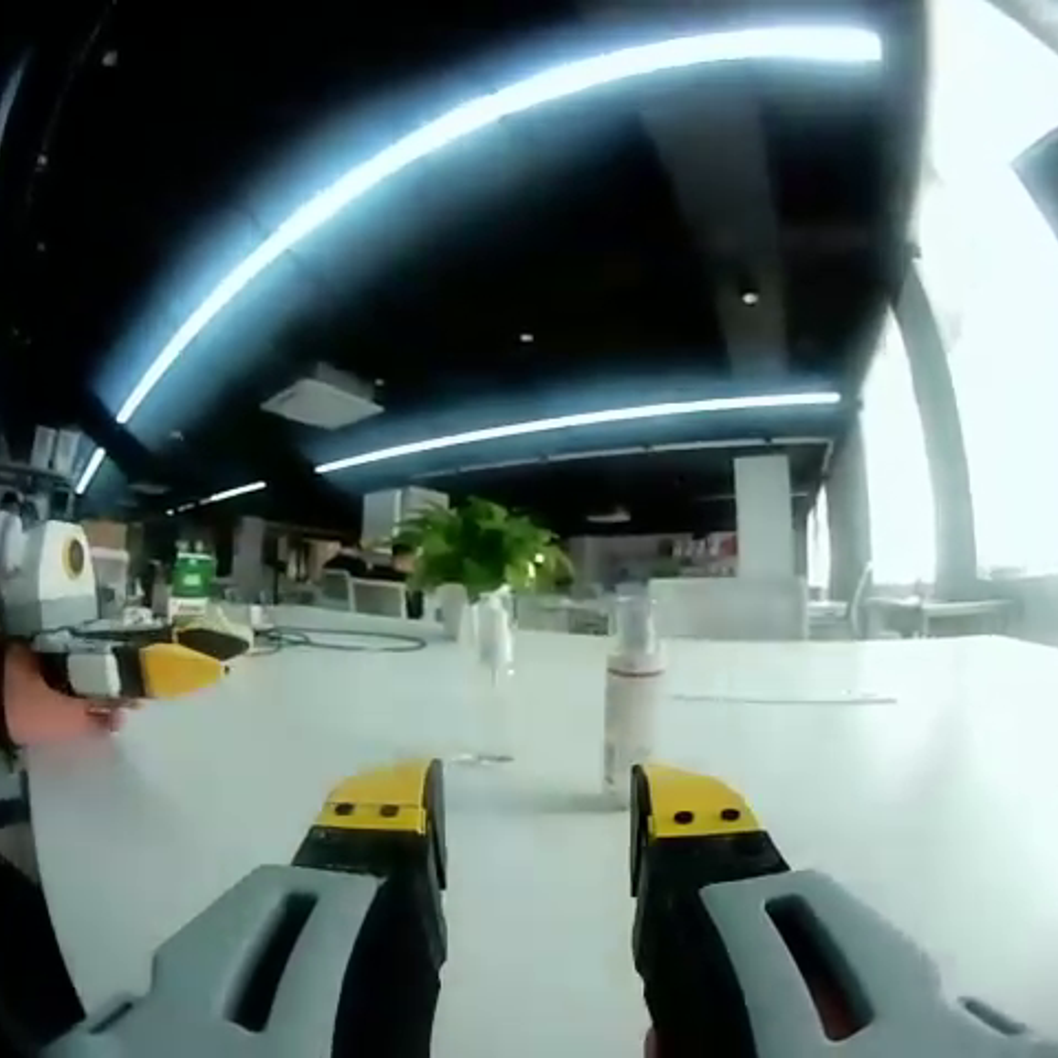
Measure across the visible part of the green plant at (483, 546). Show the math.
Physical span ~ 30.1 cm
Edges: (417, 556), (555, 536)
Span in the image = sqrt((555 - 417)**2 + (556 - 536)**2) = 139 px
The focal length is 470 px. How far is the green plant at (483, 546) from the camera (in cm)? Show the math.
Distance = focal length * physical span / span in the image = 470 * 30.1 / 139 = 101.8 cm
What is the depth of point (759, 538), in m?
4.872
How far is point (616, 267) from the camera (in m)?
2.427
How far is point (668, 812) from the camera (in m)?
0.080
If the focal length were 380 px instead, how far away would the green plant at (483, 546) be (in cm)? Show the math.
Distance = focal length * physical span / span in the image = 380 * 30.1 / 139 = 82.3 cm
